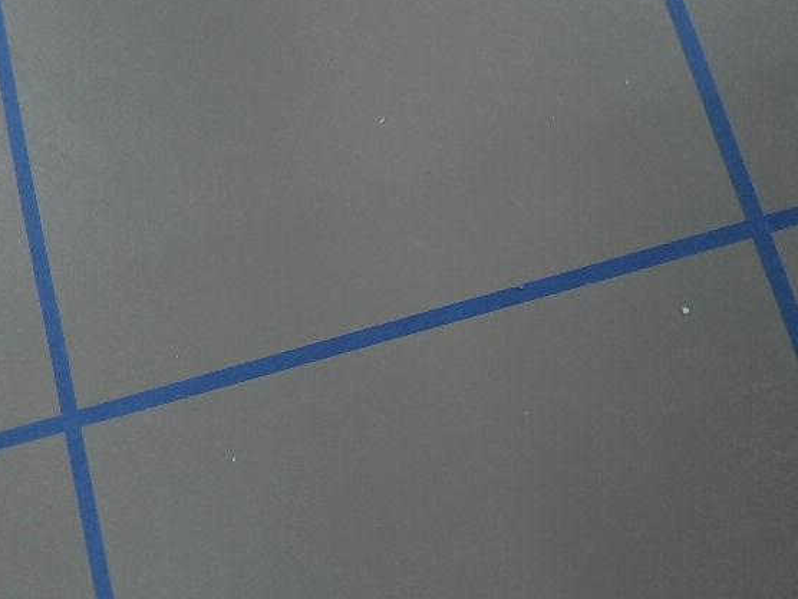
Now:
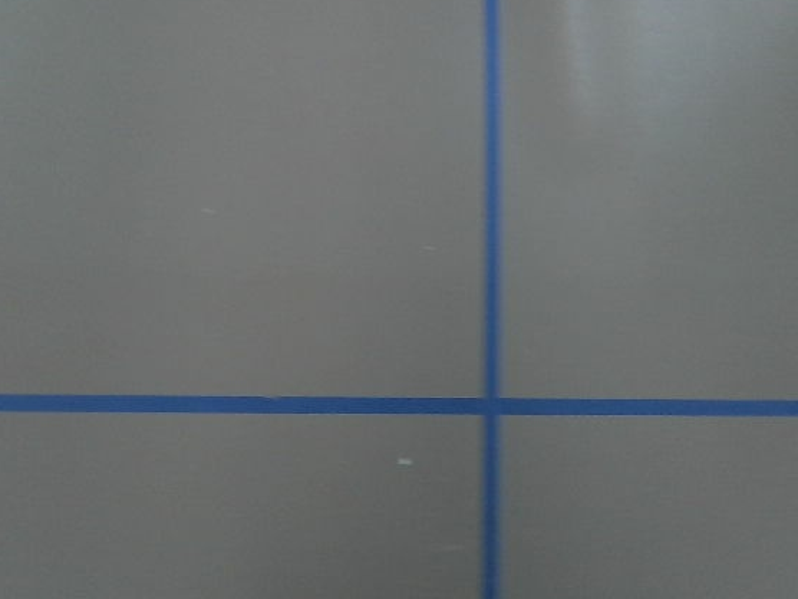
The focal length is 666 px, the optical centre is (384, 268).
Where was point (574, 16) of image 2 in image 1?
out of view
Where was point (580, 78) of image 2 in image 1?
out of view
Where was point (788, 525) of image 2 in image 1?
out of view
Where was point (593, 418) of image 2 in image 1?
out of view
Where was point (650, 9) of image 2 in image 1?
out of view
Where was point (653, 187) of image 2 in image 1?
out of view
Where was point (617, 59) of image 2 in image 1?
out of view
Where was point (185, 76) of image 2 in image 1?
out of view
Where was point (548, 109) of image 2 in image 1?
out of view
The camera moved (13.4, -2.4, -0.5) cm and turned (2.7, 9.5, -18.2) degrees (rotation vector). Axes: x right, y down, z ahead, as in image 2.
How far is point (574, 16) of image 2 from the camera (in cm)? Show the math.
In image 1: out of view, so can't triangulate
Estimated depth ≈ 46.0 cm
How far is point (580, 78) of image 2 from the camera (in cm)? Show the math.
In image 1: out of view, so can't triangulate
Estimated depth ≈ 45.2 cm
